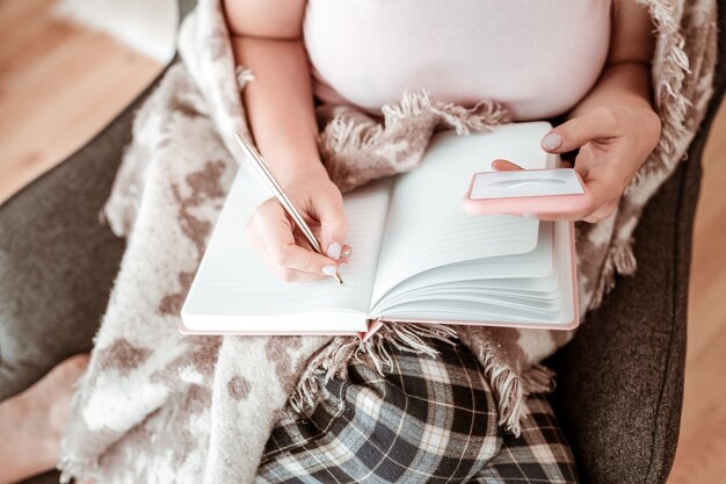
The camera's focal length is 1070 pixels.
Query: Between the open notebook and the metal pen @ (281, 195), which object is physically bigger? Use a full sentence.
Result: Physically, out of the open notebook and the metal pen @ (281, 195), the larger is the open notebook.
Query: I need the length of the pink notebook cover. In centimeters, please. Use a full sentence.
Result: In real life, the pink notebook cover is about 28.8 cm long.
